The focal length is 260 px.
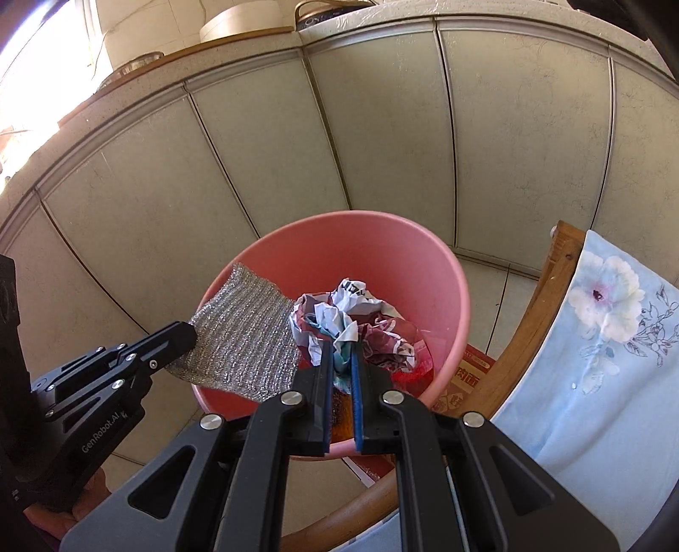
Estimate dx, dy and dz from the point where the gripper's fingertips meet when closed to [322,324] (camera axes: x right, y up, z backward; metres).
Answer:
(-0.010, 0.013, -0.004)

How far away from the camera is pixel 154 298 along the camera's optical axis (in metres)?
0.45

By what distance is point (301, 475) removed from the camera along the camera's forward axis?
19.10 inches

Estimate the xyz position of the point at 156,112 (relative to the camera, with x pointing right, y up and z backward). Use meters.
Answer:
(-0.349, 0.318, -0.327)

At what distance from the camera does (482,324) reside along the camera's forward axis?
0.66 metres

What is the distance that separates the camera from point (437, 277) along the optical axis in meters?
0.20

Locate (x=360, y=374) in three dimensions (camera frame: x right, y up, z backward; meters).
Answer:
(0.007, -0.034, -0.089)

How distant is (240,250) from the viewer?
602 millimetres

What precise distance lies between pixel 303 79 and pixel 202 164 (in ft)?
1.27

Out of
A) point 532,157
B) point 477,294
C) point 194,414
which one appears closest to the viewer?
point 532,157

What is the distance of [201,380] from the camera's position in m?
0.14

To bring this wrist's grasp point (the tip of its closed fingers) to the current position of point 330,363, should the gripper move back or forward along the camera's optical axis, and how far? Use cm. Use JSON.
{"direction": "back", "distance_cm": 2.9}

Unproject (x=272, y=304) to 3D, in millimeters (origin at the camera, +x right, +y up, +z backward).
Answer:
(-53, -19, -201)

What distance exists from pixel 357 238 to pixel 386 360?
0.526ft

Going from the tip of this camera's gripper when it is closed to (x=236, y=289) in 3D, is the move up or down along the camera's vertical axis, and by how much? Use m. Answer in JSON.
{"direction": "up", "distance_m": 0.029}

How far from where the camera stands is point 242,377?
0.15m

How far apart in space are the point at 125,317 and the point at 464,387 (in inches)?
24.41

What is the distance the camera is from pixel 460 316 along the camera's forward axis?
147 millimetres

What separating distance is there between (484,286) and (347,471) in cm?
64.6

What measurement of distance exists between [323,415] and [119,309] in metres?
0.53

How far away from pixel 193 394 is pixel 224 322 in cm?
56.7

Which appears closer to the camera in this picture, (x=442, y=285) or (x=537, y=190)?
(x=442, y=285)

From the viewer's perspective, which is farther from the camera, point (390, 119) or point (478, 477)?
point (390, 119)

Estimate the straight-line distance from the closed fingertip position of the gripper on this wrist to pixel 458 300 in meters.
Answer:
0.09

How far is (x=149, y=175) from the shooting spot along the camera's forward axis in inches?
14.50

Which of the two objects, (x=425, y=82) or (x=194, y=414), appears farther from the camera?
(x=194, y=414)

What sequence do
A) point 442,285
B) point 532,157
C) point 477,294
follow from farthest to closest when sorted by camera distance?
point 477,294 > point 532,157 > point 442,285
